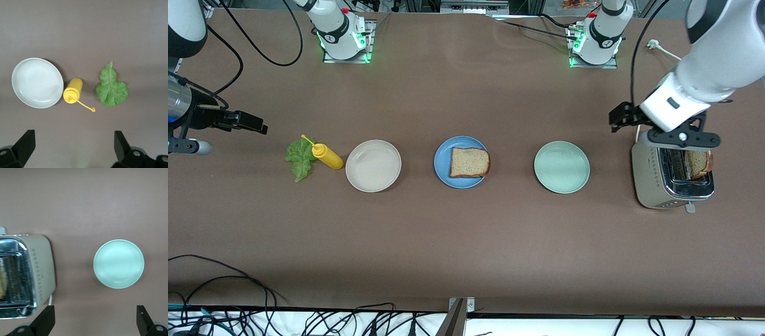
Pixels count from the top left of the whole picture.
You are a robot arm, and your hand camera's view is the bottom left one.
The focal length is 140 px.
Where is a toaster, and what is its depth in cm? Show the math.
Position in the image: (39, 272)
Opposite edges: (22, 234), (22, 317)
Apparent span = 317 - 234 = 83 px
Actual span ~ 24.9 cm
Depth = focal length * actual span / apparent span = 140 * 24.9 / 83 = 42.0 cm
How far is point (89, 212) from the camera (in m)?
0.537
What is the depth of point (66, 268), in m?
0.576
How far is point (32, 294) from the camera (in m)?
0.412
